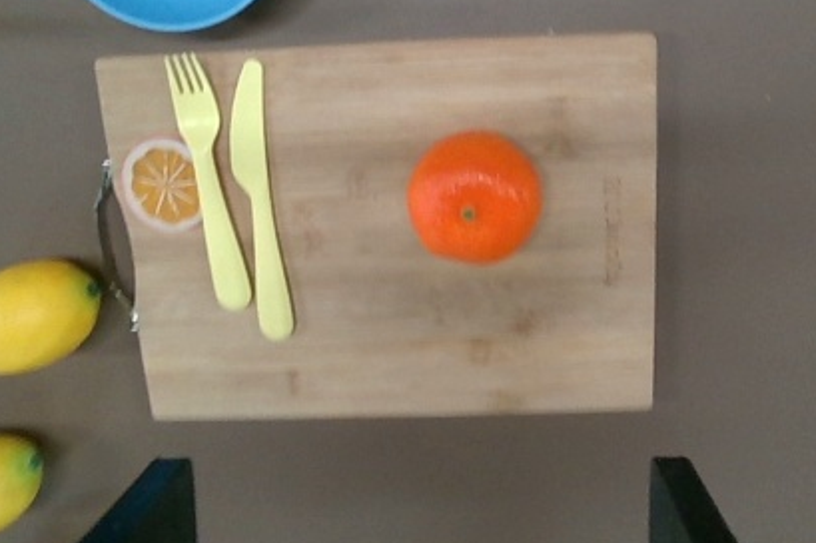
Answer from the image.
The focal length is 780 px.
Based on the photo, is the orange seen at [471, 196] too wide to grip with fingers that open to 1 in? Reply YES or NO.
YES
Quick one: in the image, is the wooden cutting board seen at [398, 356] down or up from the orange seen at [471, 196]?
down
